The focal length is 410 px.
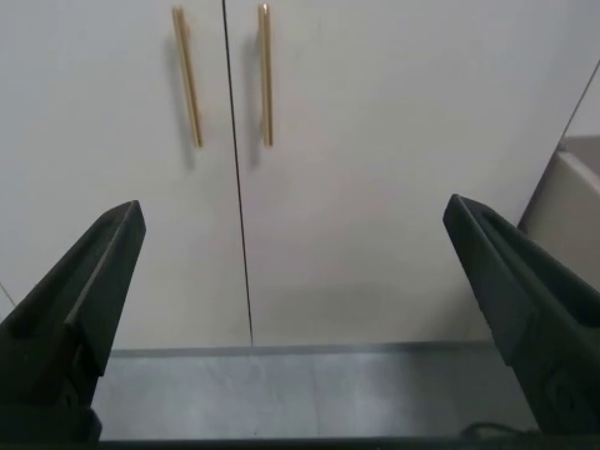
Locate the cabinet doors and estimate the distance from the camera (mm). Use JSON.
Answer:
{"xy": [369, 188], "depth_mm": 515}

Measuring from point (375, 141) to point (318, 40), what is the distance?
13.3 cm

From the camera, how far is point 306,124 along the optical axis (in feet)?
1.472

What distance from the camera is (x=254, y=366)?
790mm

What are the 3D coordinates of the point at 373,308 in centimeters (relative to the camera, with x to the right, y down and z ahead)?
(11.7, 13.5, 67.2)

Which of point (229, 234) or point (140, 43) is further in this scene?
point (229, 234)

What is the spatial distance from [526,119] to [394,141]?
149 millimetres

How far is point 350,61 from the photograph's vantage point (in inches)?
16.16

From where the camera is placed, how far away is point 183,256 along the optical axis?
1.821ft

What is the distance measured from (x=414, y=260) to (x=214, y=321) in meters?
0.326

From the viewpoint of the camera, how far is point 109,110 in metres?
0.413

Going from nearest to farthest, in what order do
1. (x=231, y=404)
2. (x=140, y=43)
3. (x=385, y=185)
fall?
1. (x=140, y=43)
2. (x=385, y=185)
3. (x=231, y=404)

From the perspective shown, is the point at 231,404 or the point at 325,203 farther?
the point at 231,404

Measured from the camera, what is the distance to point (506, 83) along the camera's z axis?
1.461 ft

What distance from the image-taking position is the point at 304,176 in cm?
49.3

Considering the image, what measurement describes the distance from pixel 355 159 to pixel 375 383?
0.490 metres

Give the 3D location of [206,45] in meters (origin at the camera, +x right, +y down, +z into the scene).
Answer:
(-0.089, -0.171, 0.384)

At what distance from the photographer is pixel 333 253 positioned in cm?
58.1
